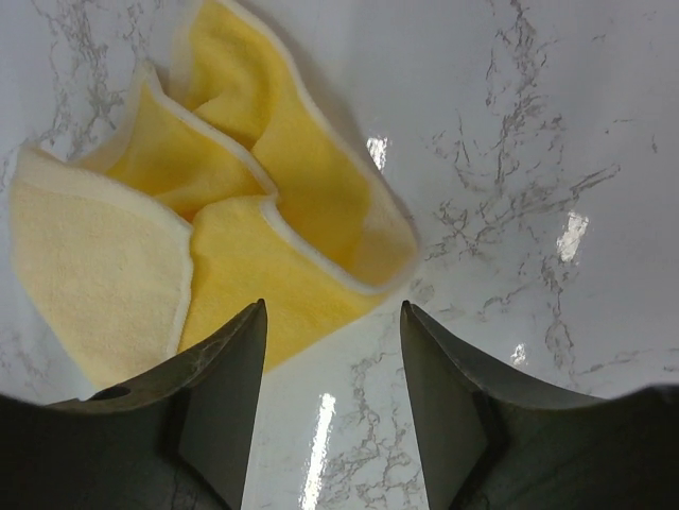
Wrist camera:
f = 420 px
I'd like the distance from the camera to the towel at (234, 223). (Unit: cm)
I'd estimate 19.1 cm.
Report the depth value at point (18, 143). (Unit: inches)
Somewhere near 12.4 in.
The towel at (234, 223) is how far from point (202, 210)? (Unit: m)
My estimate is 0.025 m.
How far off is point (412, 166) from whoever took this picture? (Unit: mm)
196 mm, roughly.
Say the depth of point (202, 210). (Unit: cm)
Its depth is about 20.5 cm.
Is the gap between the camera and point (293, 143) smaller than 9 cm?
no
